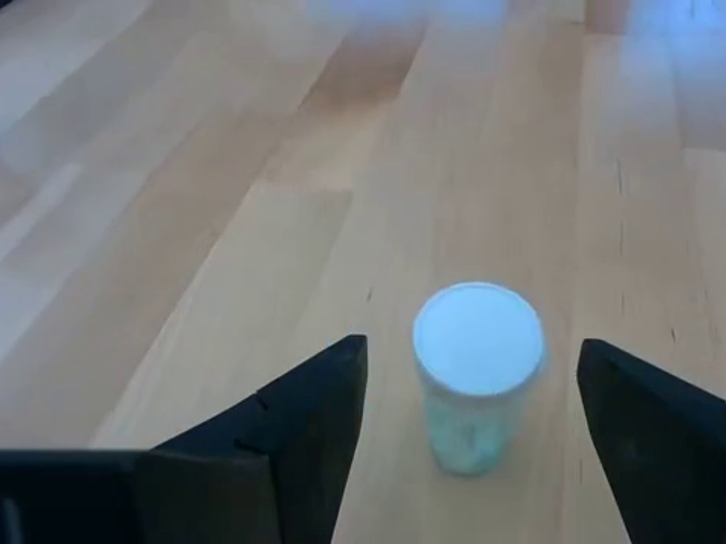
The white cap appears at a camera distance of 10 cm.
